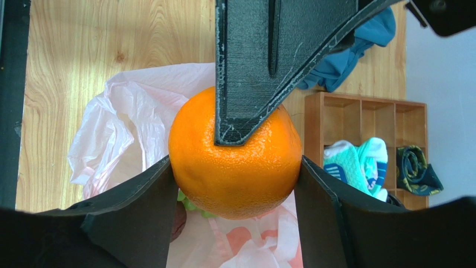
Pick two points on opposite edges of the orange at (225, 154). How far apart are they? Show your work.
Physical span ≈ 6.9 cm
Endpoints: (168, 139), (298, 173)
Span in the image = sqrt((298 - 168)^2 + (173 - 139)^2) = 134 px
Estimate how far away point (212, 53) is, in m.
0.403
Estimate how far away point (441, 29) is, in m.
0.150
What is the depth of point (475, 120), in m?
0.426
